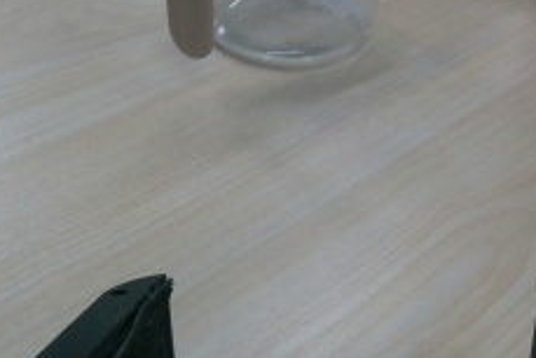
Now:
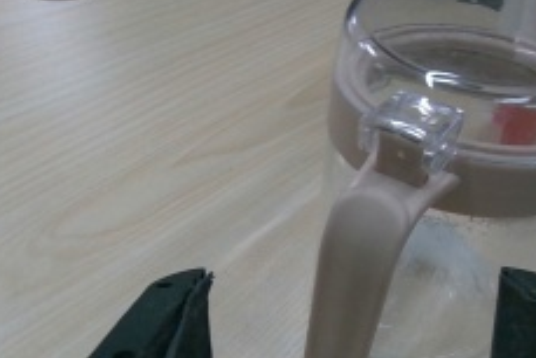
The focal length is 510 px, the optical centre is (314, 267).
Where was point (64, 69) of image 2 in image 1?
out of view
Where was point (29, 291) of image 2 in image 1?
[82, 43]
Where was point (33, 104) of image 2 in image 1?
out of view
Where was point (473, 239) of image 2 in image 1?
out of view
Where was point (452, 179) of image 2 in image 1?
out of view
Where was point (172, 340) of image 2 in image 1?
on the gripper
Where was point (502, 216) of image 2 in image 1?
out of view
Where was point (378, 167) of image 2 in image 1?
out of view
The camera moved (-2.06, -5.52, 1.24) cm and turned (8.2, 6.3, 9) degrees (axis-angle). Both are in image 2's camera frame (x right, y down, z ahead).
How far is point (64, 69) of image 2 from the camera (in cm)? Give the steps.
Match in image 1: out of view, so can't triangulate
Estimated depth ≈ 32.5 cm
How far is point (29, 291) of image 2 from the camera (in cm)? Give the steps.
Match in image 1: (82, 43)
Lens distortion: small
Without the rotation = (82, 43) rotated by (-8.2, -6.3, -9) degrees = (-4, 158)
Shift in y = 158 - 291 = -133 px
Pixels from centre = 158 - 267 = -109 px
Depth = (focal length × move down - pixels from centre × move ahead) / shift = (510 × (-5.52) - (-109) × 1.24) / (-133) = (-2815.2 - (-135.16)) / (-133) = -2680.04 / (-133) = 20.2 cm
